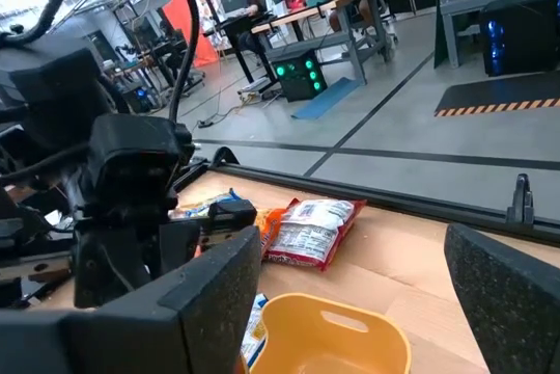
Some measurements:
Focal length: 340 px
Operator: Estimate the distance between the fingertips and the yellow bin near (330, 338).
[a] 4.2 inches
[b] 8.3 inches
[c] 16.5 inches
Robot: [b]
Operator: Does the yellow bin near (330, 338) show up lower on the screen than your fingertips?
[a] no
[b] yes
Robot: [b]
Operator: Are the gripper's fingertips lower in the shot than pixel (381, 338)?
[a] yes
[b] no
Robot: [b]
